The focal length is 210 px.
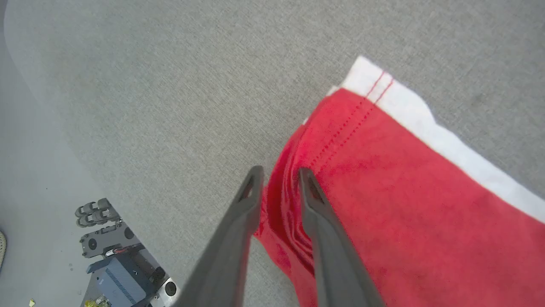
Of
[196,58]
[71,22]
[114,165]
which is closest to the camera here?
[196,58]

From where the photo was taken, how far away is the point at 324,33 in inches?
6.02

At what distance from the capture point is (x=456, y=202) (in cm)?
12.7

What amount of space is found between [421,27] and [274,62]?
0.339ft

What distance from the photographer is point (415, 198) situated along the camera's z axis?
0.433 feet

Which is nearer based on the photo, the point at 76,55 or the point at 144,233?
the point at 144,233

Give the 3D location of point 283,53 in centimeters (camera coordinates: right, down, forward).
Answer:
(0.9, -7.4, 15.7)

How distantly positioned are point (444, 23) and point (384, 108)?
0.240 ft

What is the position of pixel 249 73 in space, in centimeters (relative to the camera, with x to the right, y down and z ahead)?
(-1.7, -6.0, 16.2)

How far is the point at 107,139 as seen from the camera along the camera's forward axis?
0.20 meters

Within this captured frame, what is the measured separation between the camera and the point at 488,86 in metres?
0.13

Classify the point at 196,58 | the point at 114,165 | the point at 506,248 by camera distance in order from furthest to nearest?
the point at 114,165 > the point at 196,58 > the point at 506,248

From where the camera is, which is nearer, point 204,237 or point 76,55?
point 204,237

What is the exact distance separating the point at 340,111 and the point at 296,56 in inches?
2.18

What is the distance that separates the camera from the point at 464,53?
134mm

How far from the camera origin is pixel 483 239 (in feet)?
0.40

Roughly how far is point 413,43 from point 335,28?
0.05m

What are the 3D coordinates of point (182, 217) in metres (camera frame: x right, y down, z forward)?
(-0.074, 0.054, 0.175)

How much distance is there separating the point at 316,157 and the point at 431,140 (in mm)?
74

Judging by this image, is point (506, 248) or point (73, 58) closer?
point (506, 248)

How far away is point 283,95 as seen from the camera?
0.15 meters

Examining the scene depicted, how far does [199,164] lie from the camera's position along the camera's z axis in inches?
6.69

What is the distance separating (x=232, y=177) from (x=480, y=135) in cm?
16.7
